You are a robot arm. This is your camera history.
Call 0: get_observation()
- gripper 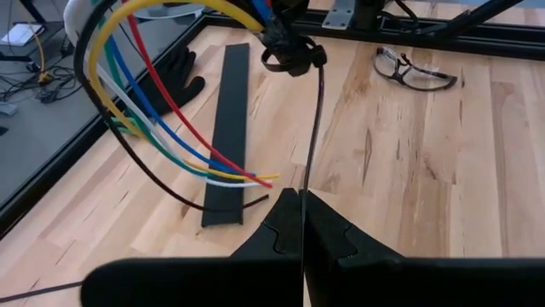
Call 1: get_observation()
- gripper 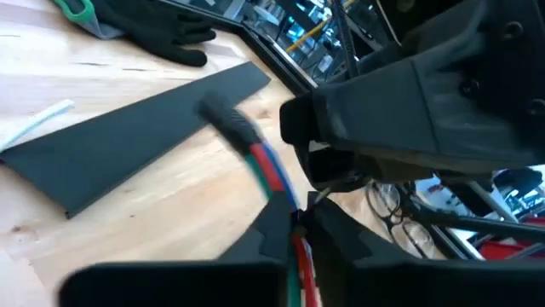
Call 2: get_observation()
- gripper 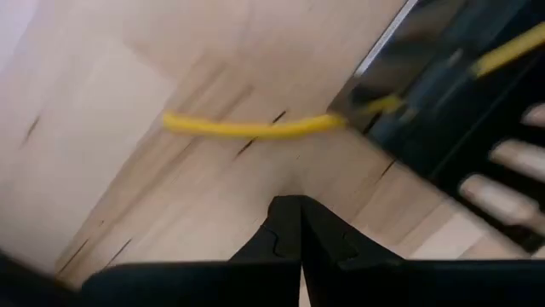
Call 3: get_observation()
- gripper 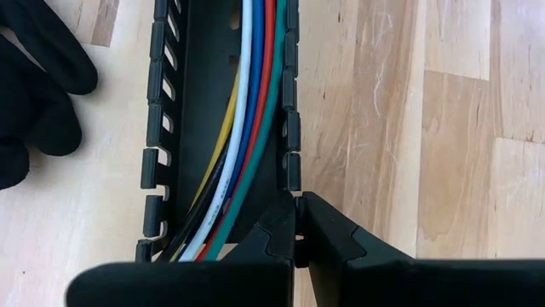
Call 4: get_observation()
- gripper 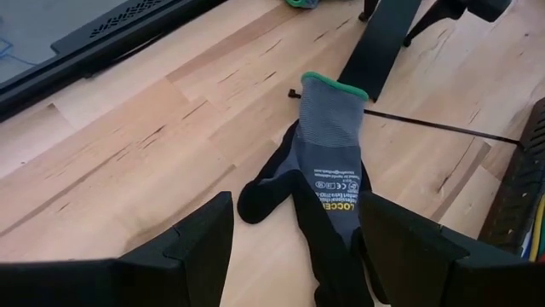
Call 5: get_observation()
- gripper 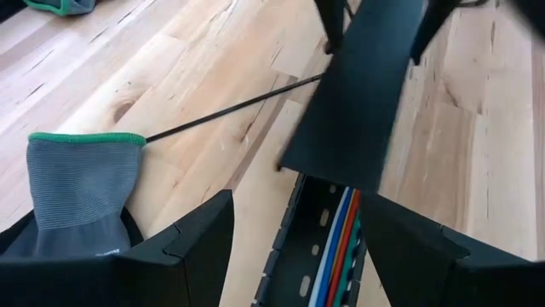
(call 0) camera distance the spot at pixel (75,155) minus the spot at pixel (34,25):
-193.0 cm
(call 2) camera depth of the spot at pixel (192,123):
8.8 cm
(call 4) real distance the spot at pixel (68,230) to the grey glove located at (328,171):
23.3 cm
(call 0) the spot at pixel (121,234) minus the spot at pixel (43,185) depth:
-5.3 cm
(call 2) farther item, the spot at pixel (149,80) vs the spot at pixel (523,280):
The spot at pixel (149,80)
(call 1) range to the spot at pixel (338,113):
7.3 cm
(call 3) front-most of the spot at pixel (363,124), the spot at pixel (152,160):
The spot at pixel (152,160)
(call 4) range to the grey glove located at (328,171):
25.8 cm
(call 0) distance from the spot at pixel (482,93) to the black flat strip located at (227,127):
40.3 cm
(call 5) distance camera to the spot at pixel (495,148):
24.3 cm
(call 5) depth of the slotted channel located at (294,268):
19.0 cm
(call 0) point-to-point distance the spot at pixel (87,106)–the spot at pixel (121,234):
195.9 cm
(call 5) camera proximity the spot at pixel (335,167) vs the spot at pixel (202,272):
The spot at pixel (202,272)
